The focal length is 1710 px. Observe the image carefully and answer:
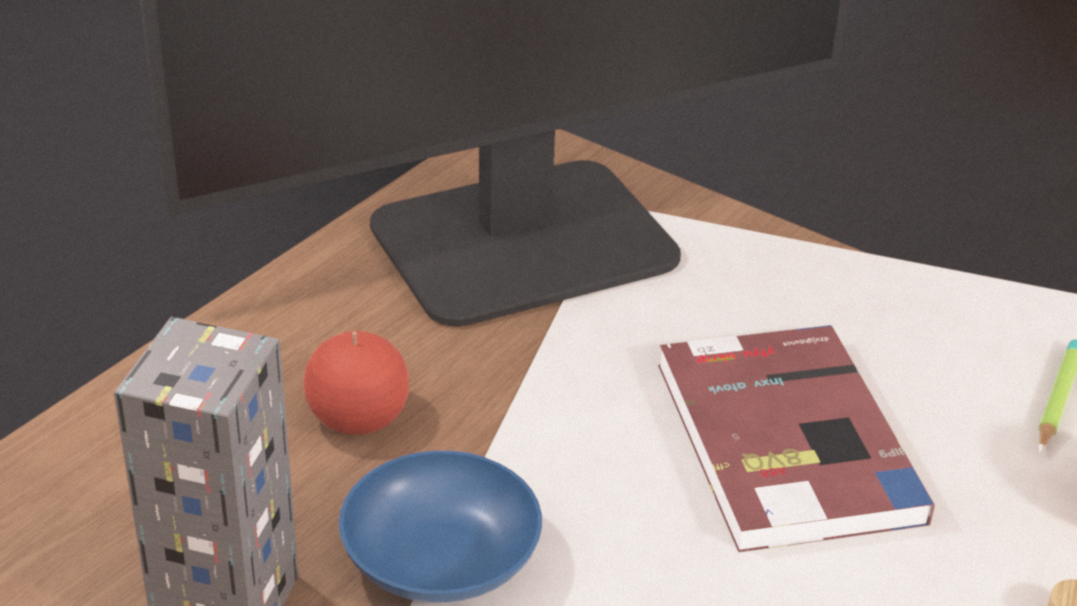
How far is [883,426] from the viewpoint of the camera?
1.20 metres

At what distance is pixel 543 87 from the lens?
131.4 centimetres

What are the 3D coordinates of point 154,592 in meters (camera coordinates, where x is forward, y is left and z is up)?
(1.034, 0.232, -0.175)

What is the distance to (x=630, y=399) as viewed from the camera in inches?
49.12

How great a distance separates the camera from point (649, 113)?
306.1 centimetres

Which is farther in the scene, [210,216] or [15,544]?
[210,216]

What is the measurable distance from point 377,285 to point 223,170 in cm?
17.6

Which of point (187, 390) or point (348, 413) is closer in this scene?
point (187, 390)

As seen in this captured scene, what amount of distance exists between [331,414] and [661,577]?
254 millimetres

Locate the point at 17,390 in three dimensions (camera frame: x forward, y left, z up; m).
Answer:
(2.409, 0.733, -0.123)

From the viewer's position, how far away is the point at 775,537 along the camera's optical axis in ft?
3.70

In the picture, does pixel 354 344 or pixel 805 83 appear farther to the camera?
pixel 805 83

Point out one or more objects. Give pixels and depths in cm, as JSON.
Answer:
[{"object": "monitor", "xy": [456, 92], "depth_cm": 128.2}, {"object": "box", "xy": [209, 467], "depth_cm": 95.5}]

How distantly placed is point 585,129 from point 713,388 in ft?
5.97

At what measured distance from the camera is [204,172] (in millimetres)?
1227

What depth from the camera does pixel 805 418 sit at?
1.21 metres

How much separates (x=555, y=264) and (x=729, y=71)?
212 mm

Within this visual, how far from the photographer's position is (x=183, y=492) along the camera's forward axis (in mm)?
974
